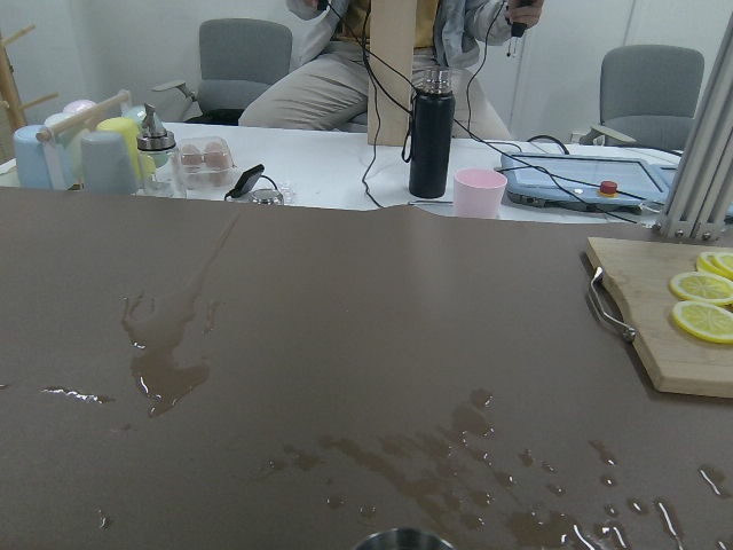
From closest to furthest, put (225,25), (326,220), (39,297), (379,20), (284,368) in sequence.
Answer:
(284,368) → (39,297) → (326,220) → (379,20) → (225,25)

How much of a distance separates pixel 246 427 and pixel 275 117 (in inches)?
46.30

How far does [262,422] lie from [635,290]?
1.227 feet

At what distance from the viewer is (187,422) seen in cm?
38.5

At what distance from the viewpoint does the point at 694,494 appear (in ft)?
1.13

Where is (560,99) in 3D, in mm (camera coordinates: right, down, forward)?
(891, -825, 2453)

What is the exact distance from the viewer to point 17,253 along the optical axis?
580mm

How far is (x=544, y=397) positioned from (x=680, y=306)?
175 mm

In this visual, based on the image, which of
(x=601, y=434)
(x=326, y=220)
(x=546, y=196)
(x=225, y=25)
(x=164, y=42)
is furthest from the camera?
(x=164, y=42)

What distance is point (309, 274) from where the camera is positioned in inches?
22.10

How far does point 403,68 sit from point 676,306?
0.87 meters

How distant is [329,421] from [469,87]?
1.26 metres

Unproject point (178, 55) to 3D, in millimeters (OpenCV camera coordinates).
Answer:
(-867, -1020, 2439)

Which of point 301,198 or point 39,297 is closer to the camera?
point 39,297

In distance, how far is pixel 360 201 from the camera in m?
0.98

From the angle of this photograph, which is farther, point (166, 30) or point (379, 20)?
point (166, 30)

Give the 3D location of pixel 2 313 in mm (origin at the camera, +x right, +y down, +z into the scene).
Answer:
(-335, 32, 488)

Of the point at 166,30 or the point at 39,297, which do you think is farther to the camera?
the point at 166,30

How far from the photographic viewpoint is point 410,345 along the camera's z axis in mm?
466

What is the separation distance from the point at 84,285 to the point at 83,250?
78mm

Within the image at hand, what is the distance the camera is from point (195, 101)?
2410 millimetres

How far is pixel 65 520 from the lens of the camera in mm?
317

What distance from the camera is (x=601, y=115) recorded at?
6.621 ft
